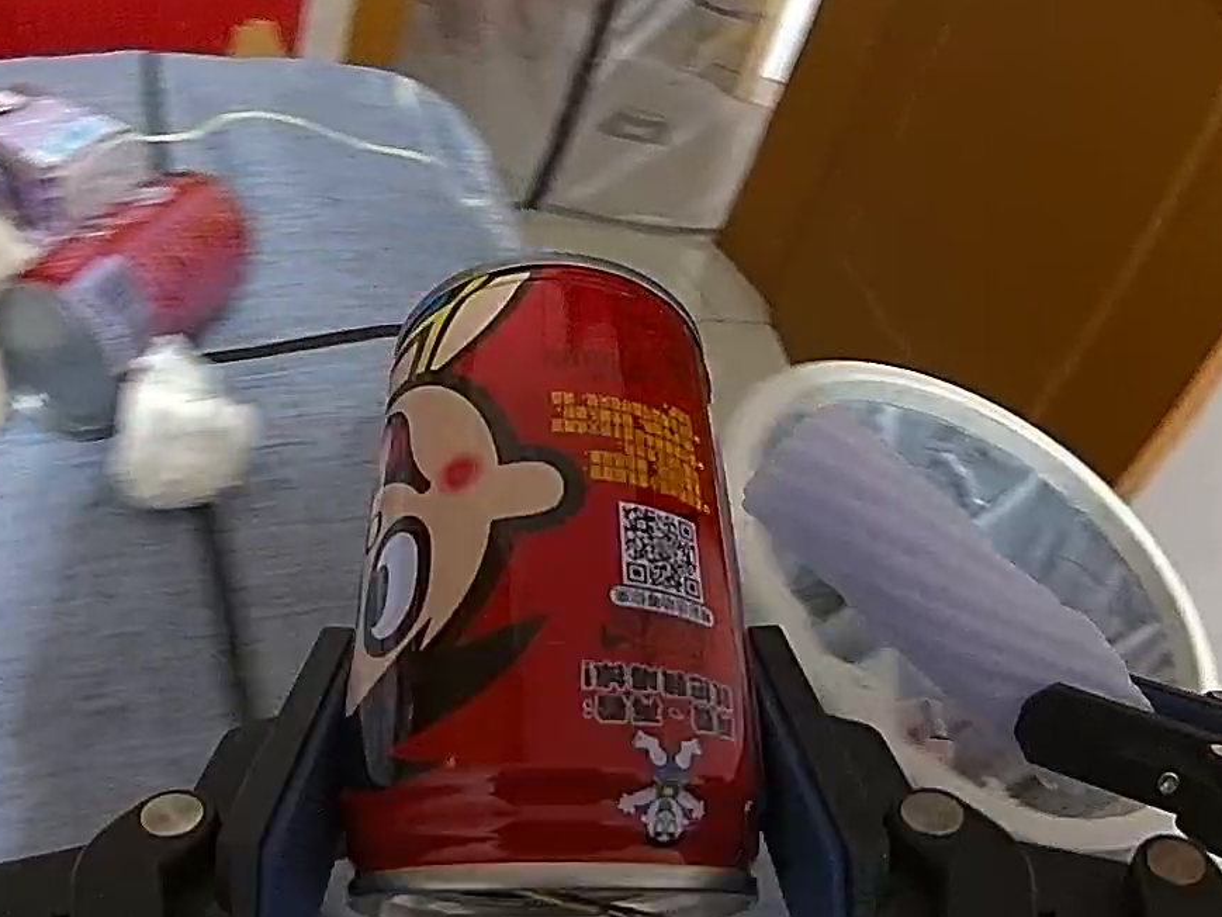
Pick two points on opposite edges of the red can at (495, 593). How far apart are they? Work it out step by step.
Real size ≈ 4.4 cm
Endpoints: (362, 592), (736, 597)
Apparent size = sqrt((736 - 362)^2 + (597 - 592)^2) = 374 px
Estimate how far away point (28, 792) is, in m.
0.14
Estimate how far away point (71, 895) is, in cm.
6.5
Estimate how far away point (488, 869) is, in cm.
7.5
